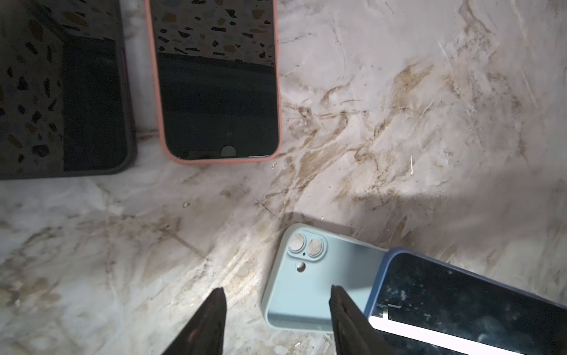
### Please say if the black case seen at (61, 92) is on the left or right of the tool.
Hmm, left.

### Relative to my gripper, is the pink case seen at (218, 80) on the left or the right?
I'm going with left.

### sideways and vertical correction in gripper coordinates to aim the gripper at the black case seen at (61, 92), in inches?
It's 4.1 in left and 3.3 in up.

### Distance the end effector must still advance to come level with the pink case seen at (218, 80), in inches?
That'd be 2.9 in.

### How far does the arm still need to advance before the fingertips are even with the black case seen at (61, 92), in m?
The black case seen at (61, 92): 0.045 m.

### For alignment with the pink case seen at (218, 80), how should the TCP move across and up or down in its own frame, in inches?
It's 1.4 in left and 3.4 in up in the gripper's frame.

